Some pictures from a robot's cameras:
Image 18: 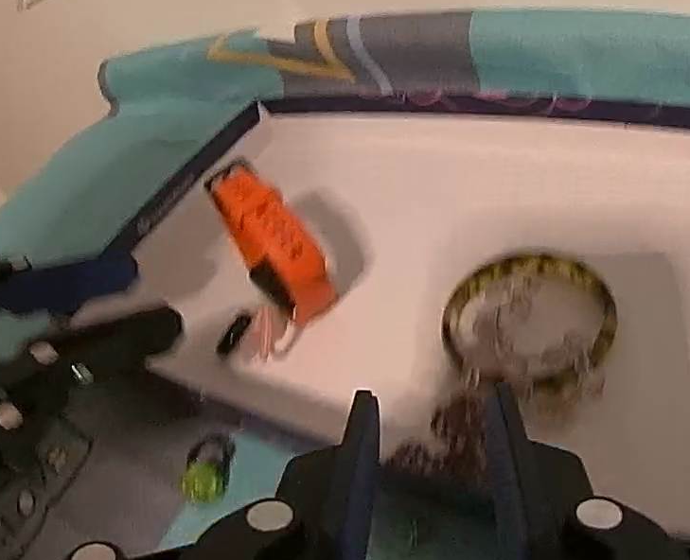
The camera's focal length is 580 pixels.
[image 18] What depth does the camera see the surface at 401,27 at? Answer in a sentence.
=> The depth is 350 mm.
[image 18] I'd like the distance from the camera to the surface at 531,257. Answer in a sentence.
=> I'd say 210 mm.
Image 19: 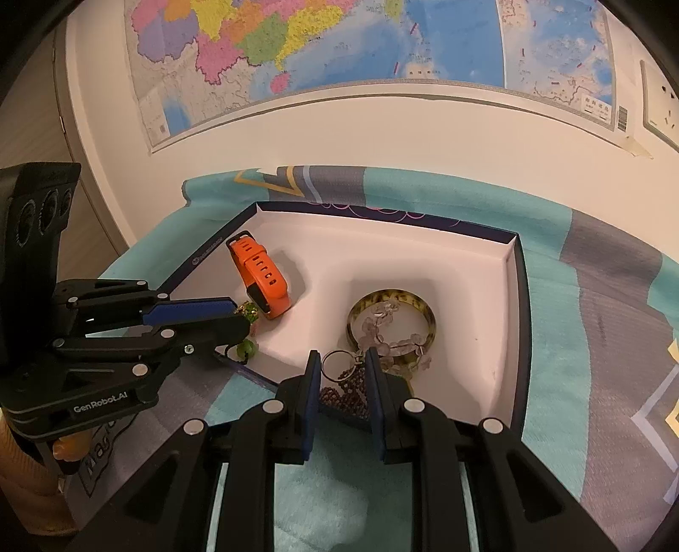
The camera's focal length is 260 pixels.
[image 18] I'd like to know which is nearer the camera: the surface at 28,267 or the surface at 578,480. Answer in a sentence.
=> The surface at 578,480 is the nearer one.
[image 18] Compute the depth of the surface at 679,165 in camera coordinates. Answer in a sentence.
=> It's 226 mm away.
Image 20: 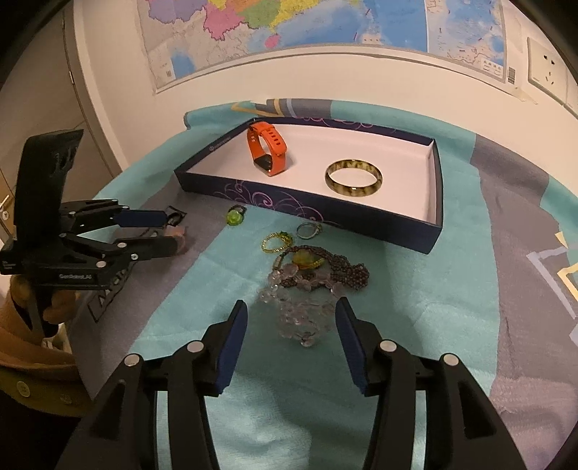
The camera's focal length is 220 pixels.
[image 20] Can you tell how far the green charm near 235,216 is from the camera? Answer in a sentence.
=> Its depth is about 205 mm.
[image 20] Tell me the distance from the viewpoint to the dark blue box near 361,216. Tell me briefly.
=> 164 mm from the camera.
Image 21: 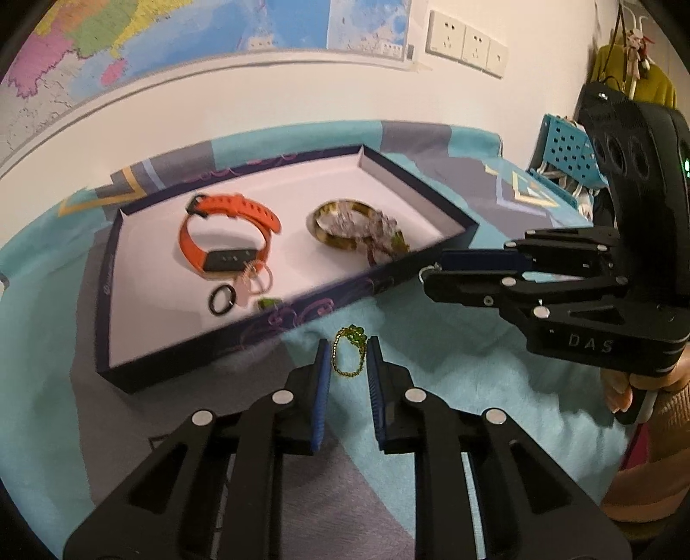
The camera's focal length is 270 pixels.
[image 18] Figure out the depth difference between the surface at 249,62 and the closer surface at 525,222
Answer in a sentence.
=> The surface at 249,62 is farther by 203 mm.
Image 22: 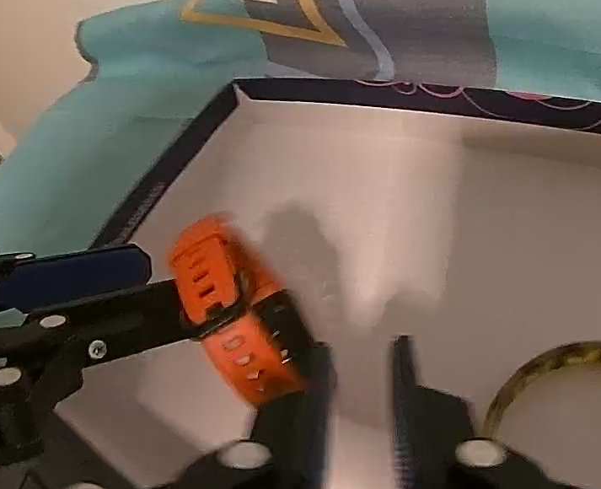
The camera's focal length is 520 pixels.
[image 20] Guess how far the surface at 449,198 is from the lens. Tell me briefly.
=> Maybe 193 mm.
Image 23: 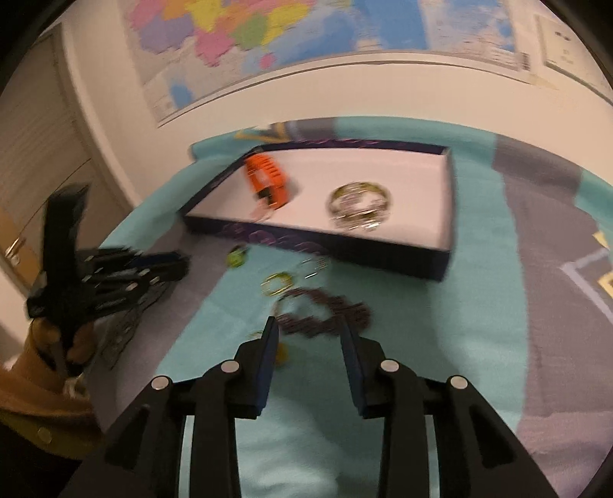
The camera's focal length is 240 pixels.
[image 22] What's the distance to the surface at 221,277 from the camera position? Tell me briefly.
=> Approximately 135 mm.
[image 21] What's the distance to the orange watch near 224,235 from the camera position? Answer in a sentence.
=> That's 211 mm.
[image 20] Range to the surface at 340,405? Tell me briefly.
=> Maybe 100 mm.
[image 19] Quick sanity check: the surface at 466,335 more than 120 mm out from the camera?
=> Yes
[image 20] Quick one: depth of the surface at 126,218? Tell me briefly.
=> About 179 mm from the camera.
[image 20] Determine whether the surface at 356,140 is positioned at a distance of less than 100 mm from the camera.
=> No
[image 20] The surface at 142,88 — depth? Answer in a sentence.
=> I'd estimate 519 mm.
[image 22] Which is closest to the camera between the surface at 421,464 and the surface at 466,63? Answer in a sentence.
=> It looks like the surface at 421,464 is nearer.
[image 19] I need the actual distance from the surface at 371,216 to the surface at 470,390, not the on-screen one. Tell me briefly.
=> 184 mm
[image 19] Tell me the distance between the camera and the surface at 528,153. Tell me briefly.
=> About 192 mm from the camera.
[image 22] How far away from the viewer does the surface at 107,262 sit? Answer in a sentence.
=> It's about 182 mm away.
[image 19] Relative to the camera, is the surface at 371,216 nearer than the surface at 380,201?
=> Yes
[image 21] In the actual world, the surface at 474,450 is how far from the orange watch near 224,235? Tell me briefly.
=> Approximately 227 mm.
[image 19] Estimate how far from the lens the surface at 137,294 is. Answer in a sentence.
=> It's about 125 mm away.
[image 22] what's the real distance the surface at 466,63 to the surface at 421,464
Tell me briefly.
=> About 232 mm, straight-line.
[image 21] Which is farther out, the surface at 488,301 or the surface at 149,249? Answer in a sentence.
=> The surface at 149,249 is the more distant one.
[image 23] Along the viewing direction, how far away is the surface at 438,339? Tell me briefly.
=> 125 mm.
